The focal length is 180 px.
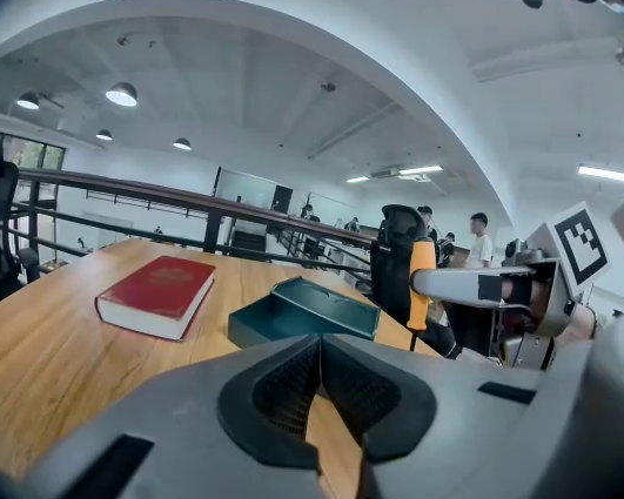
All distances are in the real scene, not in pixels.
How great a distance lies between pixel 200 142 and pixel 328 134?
3689 millimetres

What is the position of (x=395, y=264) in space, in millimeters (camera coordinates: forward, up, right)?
(772, -71, 385)

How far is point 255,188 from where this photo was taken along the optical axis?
5.403m

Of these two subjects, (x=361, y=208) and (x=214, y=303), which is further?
(x=361, y=208)

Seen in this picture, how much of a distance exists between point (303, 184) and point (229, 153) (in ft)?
8.228

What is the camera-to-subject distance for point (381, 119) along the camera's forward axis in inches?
114.13

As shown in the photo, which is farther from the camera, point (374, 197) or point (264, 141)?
point (374, 197)

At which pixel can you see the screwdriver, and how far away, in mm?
(420, 256), 160 mm

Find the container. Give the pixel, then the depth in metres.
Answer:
(303, 310), 0.358 metres

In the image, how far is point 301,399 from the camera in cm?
8.1

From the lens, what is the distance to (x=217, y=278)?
51.1cm

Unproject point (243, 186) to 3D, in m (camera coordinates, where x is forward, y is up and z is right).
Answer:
(5.260, 2.013, -2.164)

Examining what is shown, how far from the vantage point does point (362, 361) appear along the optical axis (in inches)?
2.86

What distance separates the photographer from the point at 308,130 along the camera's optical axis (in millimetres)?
4113

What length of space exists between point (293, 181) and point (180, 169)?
3491mm

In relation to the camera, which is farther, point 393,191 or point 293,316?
point 393,191

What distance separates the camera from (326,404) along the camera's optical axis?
0.686 feet

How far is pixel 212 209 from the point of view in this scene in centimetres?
75.4

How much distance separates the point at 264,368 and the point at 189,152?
629.1cm
